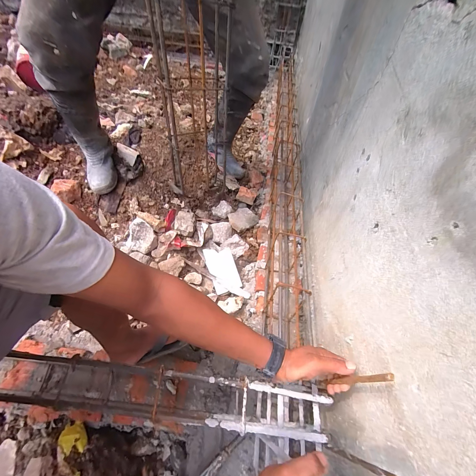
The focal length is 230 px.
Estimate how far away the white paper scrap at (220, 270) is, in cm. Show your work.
Endpoints: (216, 251), (231, 293)
Actual span ≈ 16.3 cm
Apparent span = √((231 − 216)² + (293 − 251)²) = 45 px
Distance = focal length × actual span / apparent span = 230 × 16.3 / 45 = 83.3 cm
